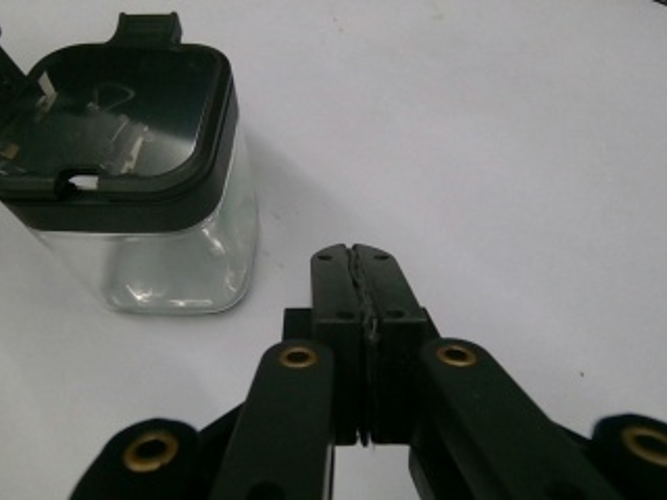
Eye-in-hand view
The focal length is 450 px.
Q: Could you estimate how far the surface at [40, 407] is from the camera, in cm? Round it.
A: 18
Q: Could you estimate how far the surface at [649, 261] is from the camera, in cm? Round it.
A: 22
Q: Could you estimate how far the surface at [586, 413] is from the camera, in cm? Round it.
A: 18
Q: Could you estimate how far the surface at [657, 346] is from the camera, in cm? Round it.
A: 20
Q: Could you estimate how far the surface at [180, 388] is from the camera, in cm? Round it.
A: 18
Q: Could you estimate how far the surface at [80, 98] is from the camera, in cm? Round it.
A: 15
